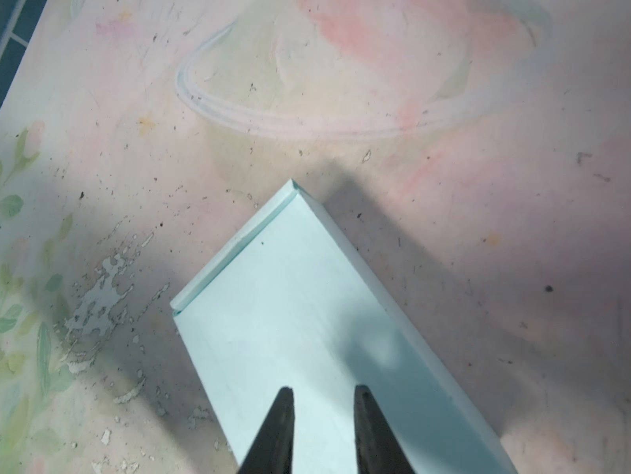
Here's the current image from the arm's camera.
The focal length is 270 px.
**Question:** Next, the distance between the paper box @ <294, 320> and the spot at <591, 356>. Round it.
**Answer:** 5 inches

**Question:** How far away does the spot at <583, 206> sit from the point where this was shot? Round it.
**Answer:** 5 inches

**Question:** So is the paper box @ <294, 320> further from the camera than 3 inches, would you say? Yes or no?
**Answer:** yes

**Question:** Which one is less deep in the scene, the spot at <591, 356> or the spot at <316, 121>?
**Answer:** the spot at <591, 356>

**Question:** Estimate how far from the lens the spot at <217, 352> is. Round it.
**Answer:** 6 inches

**Question:** I need the actual distance from the spot at <316, 121> to the spot at <217, 352>, not the on-screen one. Round it.
**Answer:** 6 inches

